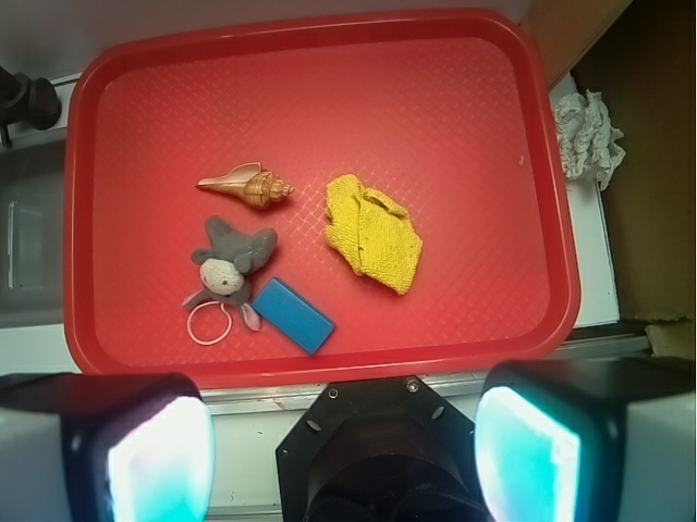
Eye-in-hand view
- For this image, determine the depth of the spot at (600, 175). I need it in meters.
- 0.285 meters.
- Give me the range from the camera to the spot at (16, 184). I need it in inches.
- 12.4 inches.
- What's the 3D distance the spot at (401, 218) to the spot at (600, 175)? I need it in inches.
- 6.8 inches.
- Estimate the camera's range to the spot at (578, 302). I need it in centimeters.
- 27.7 centimeters.
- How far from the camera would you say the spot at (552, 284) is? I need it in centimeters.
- 29.0 centimeters.
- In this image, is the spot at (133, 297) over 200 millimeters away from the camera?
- Yes.
